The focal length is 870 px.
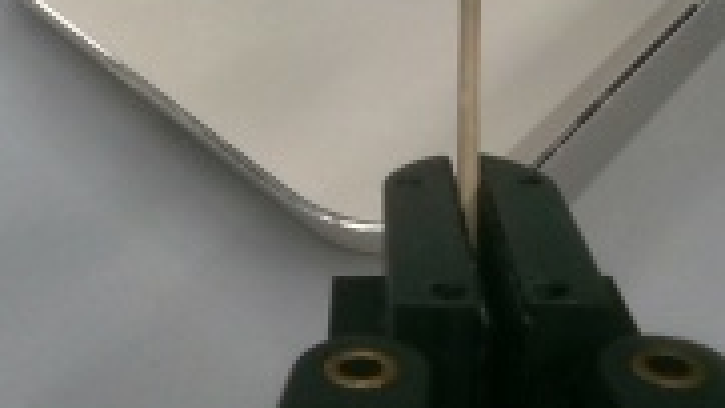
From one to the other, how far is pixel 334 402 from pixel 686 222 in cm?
13.6

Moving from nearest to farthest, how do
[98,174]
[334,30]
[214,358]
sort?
[214,358]
[98,174]
[334,30]

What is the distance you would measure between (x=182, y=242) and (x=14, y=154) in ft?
0.144

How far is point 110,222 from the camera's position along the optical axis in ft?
0.576

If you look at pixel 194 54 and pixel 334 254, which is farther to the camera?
pixel 194 54

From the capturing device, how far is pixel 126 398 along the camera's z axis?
153mm

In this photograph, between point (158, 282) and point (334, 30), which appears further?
point (334, 30)

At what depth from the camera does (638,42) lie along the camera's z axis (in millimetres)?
211

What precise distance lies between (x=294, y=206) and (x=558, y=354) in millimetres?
89

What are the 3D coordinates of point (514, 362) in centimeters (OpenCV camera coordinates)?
(1.4, 1.4, 7.8)

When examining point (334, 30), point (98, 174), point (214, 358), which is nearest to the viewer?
point (214, 358)

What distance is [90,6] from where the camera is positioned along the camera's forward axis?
0.210 meters

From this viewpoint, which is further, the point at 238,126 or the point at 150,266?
the point at 238,126

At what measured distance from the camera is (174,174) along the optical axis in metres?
0.184

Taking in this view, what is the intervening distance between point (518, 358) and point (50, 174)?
0.133 meters

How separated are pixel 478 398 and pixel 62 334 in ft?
0.341

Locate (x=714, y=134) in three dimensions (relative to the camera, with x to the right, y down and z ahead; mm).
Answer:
(81, -16, 199)

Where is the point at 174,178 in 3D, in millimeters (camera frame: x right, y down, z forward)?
(-39, -6, 183)

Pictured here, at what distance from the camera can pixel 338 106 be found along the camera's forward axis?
19.5cm

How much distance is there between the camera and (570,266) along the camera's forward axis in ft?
0.268

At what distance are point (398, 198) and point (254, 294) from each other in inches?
3.00

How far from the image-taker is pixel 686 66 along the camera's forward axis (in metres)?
0.212

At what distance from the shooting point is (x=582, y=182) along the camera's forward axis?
188 mm
